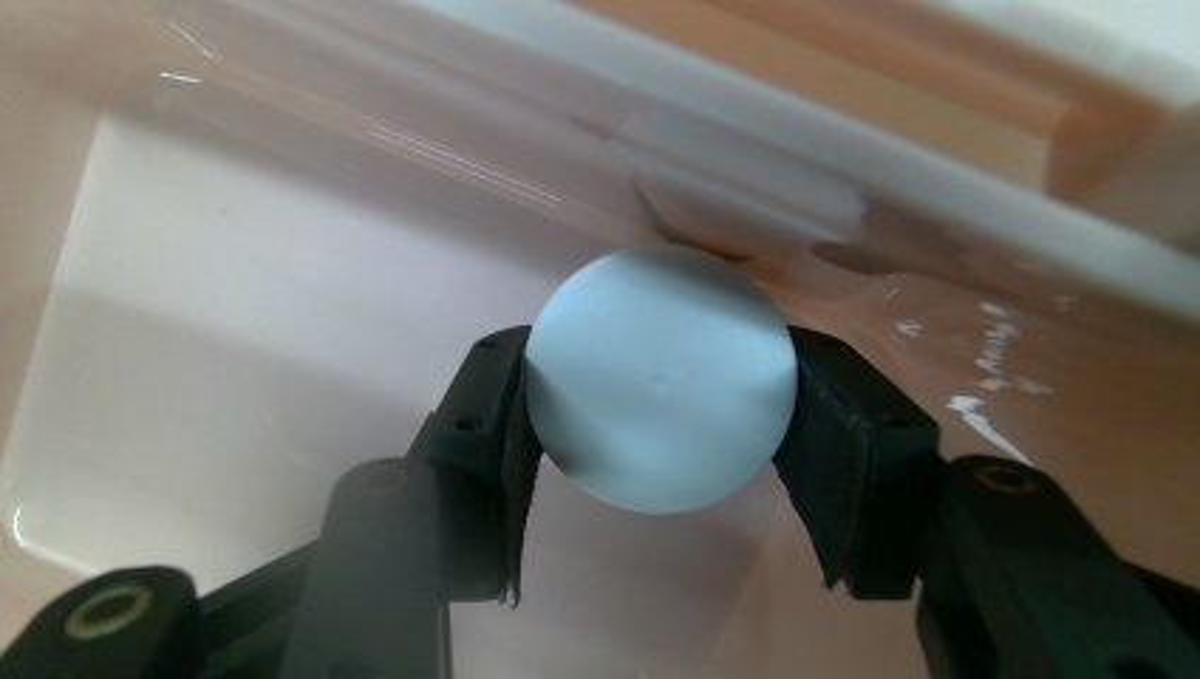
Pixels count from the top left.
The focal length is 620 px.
Teleop here, how wide is the white ball so I can set the jaws? Report lengths in mm.
40mm

Looking at this photo, what's the depth of the white ball? Report lengths in mm.
90mm

